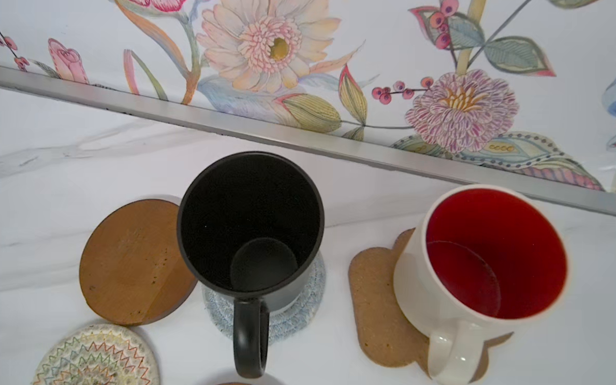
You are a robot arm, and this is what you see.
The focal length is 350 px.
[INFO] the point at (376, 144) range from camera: 398 millimetres
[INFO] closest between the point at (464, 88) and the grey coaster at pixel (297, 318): The grey coaster at pixel (297, 318)
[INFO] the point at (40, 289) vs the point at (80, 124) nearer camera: The point at (40, 289)
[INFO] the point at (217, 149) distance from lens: 362 millimetres
